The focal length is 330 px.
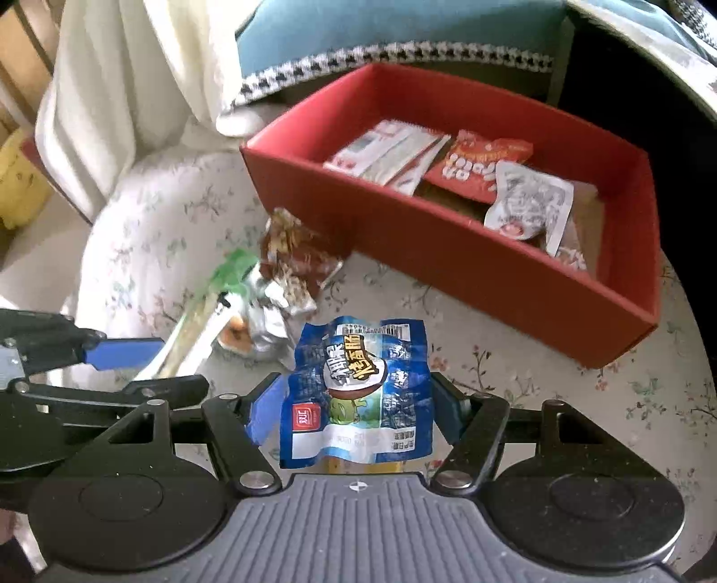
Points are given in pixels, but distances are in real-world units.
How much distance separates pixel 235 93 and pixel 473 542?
33.7 cm

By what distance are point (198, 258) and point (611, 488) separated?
0.944 ft

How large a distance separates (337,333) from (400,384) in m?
0.035

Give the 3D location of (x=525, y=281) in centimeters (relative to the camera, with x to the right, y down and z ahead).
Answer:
(8.7, -1.1, 16.1)

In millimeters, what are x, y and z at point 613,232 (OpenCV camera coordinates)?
(214, -59, 219)

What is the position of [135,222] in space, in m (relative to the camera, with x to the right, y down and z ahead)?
(-0.235, -0.084, 0.287)

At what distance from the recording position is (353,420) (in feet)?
0.406

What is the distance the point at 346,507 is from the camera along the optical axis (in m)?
0.050

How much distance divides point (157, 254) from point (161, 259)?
1.0 centimetres

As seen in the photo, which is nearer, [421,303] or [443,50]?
[421,303]

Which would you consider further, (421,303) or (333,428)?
(421,303)

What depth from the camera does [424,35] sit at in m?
0.251

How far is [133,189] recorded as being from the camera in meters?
0.316

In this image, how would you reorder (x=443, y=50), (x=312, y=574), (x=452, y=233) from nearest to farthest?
(x=312, y=574) < (x=452, y=233) < (x=443, y=50)

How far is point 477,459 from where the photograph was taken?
0.204ft

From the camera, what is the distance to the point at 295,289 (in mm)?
205

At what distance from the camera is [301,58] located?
0.258 m

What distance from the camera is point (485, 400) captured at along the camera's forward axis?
0.299 feet

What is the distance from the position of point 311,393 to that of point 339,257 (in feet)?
0.408

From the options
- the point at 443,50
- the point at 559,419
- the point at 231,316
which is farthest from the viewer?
the point at 443,50

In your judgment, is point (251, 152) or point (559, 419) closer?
point (559, 419)

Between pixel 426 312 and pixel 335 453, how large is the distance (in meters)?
0.122

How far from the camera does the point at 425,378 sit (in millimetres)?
131
